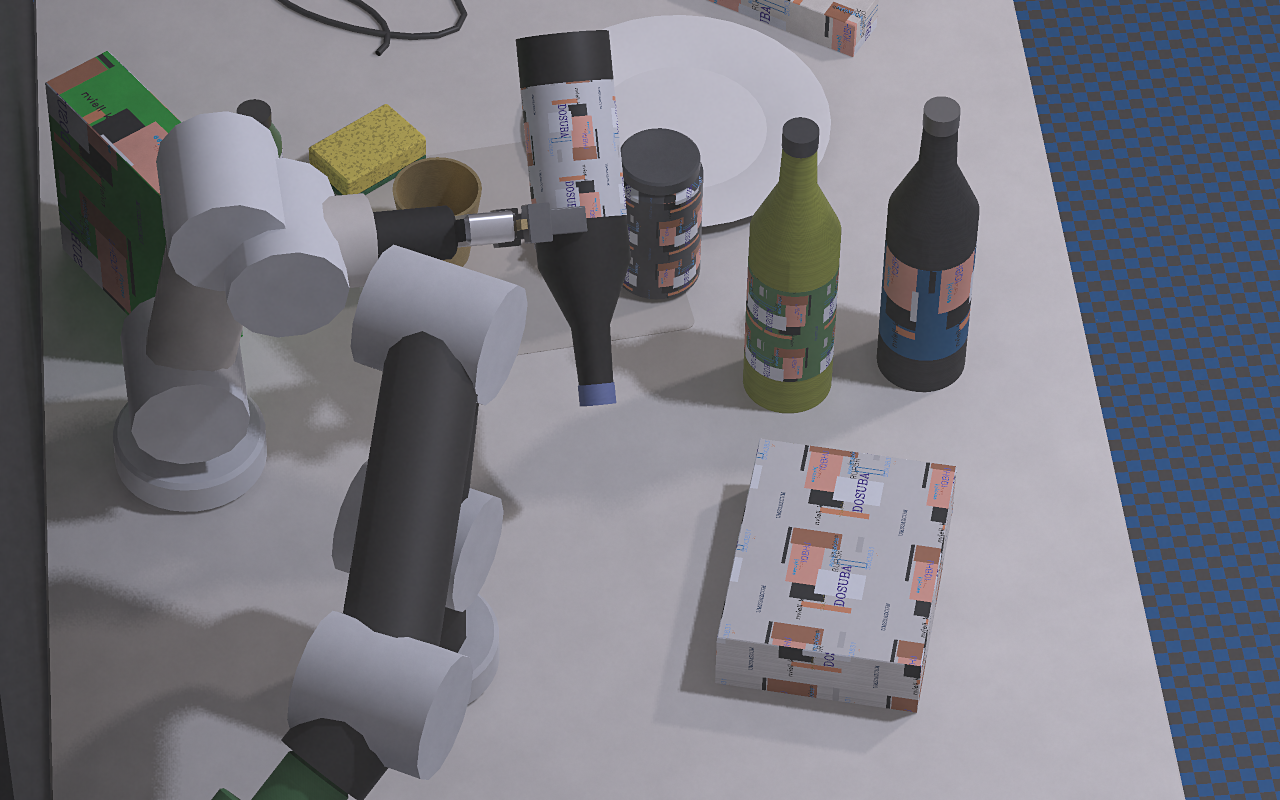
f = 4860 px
### Estimate depth: the jar at pixel (662,212).
13.5 feet

### How much further from the lens than the point at (415,274) is the sponge at pixel (368,152)?
2.0 feet

### If I'm looking through this camera, how far away is the bottle at pixel (792,283)?
13.1 feet

